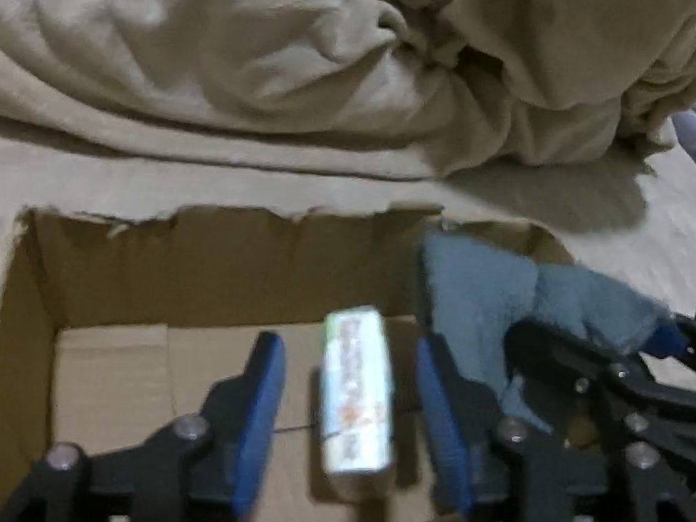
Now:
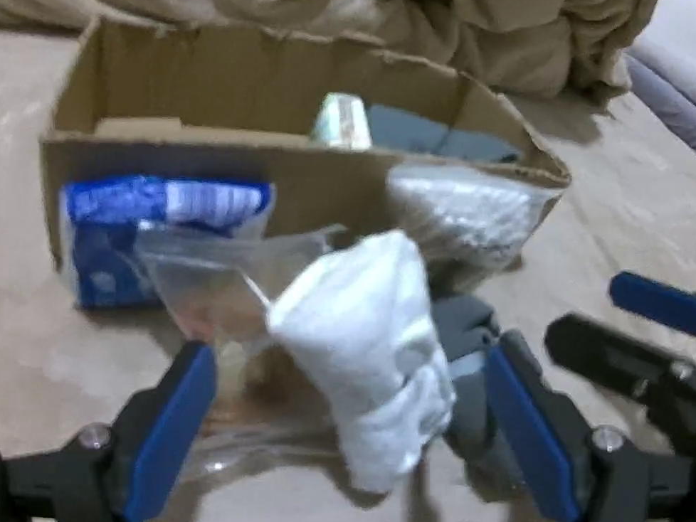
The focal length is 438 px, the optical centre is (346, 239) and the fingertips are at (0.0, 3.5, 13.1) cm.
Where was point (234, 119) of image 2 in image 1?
[238, 313]
